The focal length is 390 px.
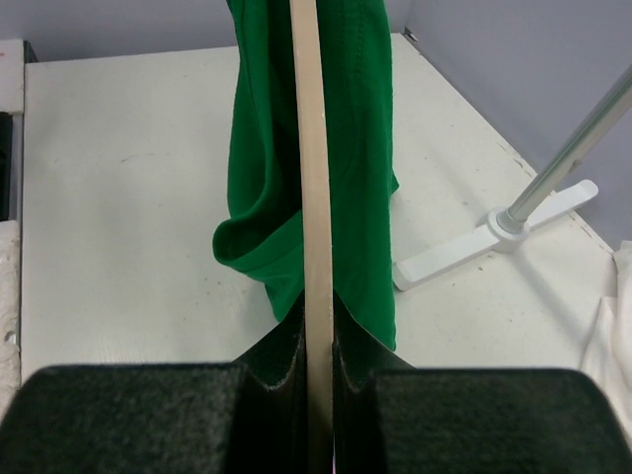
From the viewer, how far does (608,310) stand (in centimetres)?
45.4

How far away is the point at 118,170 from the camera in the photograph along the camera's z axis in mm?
498

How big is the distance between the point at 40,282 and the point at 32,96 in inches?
13.17

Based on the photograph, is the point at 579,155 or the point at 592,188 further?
the point at 592,188

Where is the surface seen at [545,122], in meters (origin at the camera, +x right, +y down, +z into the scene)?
(0.357, -0.193, 0.618)

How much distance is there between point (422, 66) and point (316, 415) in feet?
2.617

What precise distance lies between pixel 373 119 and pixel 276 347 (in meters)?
0.104

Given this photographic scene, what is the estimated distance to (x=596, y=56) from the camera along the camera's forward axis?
1.735ft

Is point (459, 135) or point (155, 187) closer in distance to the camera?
point (155, 187)

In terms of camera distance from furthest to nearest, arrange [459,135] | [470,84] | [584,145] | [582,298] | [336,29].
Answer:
[470,84]
[459,135]
[582,298]
[584,145]
[336,29]

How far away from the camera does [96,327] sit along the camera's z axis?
1.229ft

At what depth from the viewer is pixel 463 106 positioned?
69.6 centimetres

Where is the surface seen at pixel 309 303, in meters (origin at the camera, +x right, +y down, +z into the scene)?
(-0.004, 0.015, 0.097)

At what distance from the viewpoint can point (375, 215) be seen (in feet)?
0.585

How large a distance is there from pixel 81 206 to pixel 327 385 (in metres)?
0.470

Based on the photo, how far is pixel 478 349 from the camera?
1.359ft

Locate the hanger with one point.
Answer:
(311, 148)

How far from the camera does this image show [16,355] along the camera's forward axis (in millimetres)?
346
